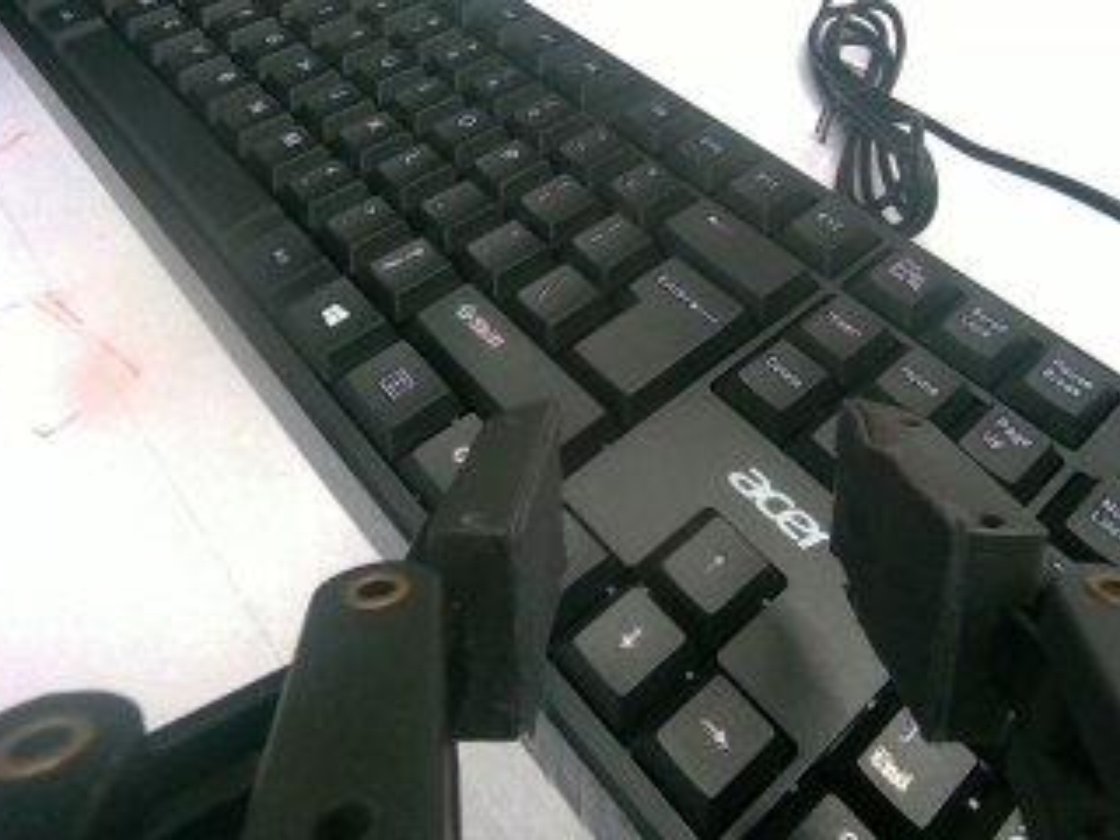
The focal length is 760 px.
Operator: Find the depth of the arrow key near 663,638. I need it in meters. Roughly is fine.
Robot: 0.12 m
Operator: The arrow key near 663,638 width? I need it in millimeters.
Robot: 17 mm
